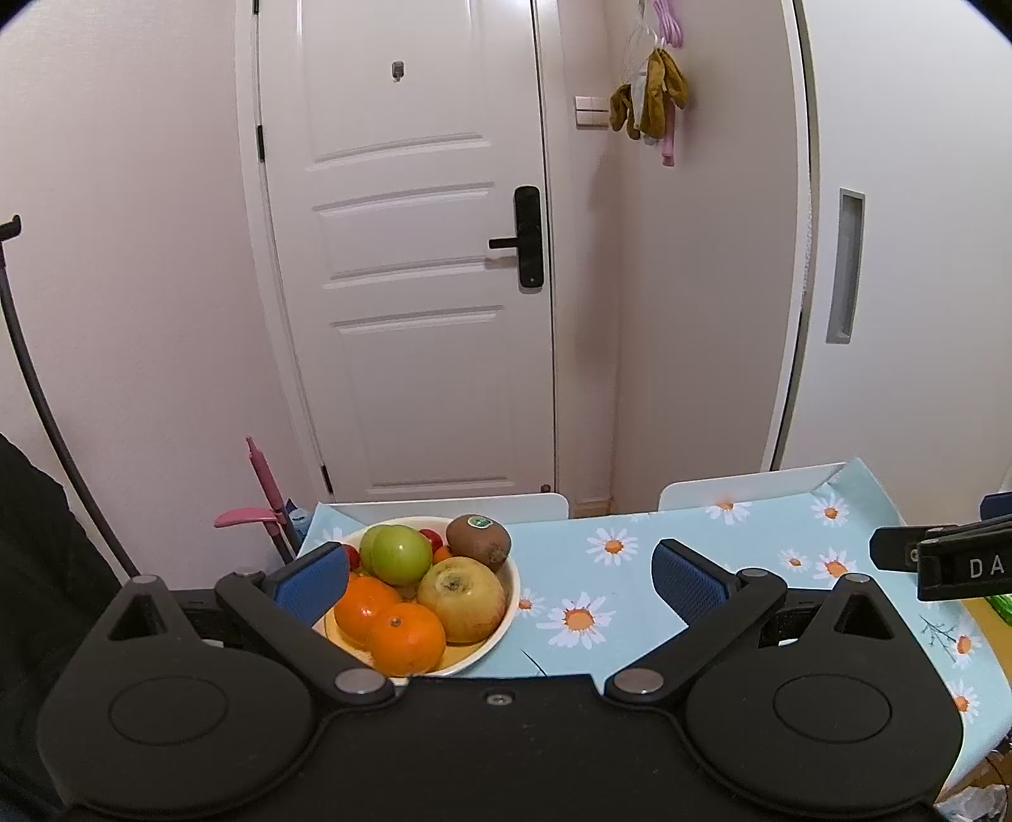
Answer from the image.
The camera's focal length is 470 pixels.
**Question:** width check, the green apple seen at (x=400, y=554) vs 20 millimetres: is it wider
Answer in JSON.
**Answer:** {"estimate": true}

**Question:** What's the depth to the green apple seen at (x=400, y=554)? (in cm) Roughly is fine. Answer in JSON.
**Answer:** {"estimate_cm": 38}

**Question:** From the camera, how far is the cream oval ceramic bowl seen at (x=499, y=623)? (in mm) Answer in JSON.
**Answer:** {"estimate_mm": 367}

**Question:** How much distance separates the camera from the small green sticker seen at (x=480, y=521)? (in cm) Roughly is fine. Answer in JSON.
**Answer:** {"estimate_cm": 42}

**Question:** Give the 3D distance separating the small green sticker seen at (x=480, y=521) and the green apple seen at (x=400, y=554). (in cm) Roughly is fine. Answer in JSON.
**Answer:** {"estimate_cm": 8}

